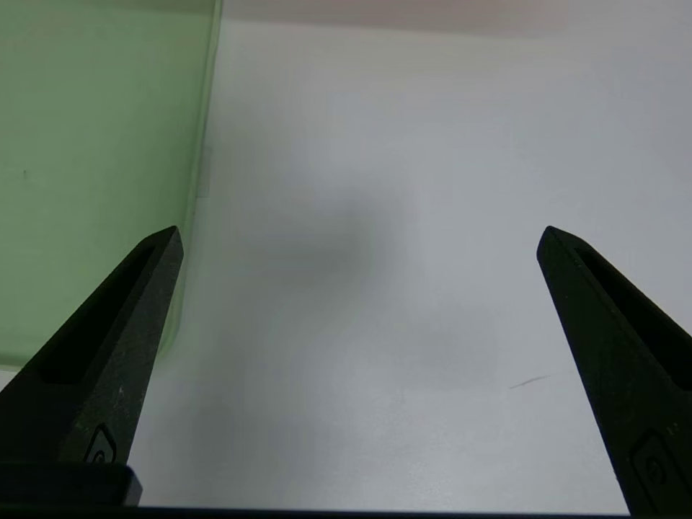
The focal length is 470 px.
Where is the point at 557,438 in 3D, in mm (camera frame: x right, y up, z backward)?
(116, -99, -263)

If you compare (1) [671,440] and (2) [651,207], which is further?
(2) [651,207]

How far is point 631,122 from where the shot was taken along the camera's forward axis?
29.2 centimetres

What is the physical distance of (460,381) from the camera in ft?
0.872

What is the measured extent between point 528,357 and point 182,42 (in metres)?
0.281

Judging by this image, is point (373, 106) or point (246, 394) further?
point (373, 106)

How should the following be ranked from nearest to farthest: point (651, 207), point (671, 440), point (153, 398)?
1. point (671, 440)
2. point (153, 398)
3. point (651, 207)

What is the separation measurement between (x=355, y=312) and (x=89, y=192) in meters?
0.174

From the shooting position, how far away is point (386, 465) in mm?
258

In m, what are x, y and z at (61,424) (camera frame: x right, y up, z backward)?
(-0.040, -0.023, -0.062)

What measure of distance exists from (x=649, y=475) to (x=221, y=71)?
0.288 m

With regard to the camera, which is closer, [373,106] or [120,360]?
[120,360]

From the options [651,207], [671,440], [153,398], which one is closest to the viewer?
[671,440]

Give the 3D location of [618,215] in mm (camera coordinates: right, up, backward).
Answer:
(159, 26, -283)

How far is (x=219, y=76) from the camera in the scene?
0.940 feet

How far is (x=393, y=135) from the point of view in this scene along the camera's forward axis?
0.936 feet

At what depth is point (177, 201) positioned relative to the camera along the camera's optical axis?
0.894 feet

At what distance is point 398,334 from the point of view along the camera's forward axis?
26.8 centimetres

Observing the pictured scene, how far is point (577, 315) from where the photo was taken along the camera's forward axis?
10.2 centimetres

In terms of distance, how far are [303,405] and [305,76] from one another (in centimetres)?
19.7

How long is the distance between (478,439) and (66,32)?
349 mm

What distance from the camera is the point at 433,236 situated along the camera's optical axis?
10.91 inches
